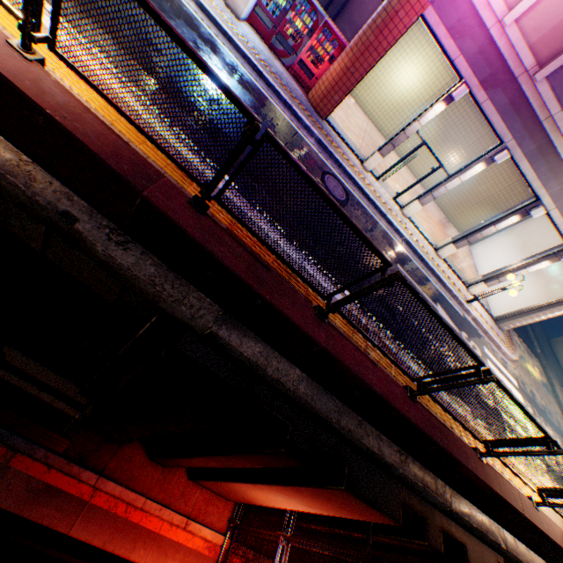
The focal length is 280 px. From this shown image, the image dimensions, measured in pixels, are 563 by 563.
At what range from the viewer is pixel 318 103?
11.2 m

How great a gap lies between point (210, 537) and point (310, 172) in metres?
11.3

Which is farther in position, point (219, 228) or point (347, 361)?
point (347, 361)

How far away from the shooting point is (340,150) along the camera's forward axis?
11.4m

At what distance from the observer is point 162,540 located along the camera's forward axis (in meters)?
7.40

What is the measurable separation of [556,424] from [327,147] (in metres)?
19.4

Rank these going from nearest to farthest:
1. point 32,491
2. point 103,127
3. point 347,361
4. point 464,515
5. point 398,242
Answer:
point 103,127 → point 347,361 → point 464,515 → point 32,491 → point 398,242

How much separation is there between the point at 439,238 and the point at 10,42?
689 inches

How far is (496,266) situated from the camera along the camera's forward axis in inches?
703

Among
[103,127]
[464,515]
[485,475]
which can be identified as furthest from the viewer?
[464,515]

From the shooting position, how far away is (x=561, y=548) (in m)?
6.22

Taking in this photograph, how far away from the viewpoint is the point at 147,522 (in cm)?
736

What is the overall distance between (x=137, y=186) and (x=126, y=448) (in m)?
7.79

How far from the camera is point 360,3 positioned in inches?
494

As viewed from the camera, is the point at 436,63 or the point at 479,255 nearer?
the point at 436,63

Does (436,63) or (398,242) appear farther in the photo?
(436,63)

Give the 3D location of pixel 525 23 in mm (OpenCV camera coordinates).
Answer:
(7208, -7624, 8312)

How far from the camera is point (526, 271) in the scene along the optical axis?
13188 mm

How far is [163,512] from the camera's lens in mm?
7652

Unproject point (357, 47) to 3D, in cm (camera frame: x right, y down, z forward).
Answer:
(267, -822, 988)

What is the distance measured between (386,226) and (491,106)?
5151 millimetres

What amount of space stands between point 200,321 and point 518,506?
24.3 ft

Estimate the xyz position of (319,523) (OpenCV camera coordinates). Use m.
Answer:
(0.95, 6.05, 7.02)
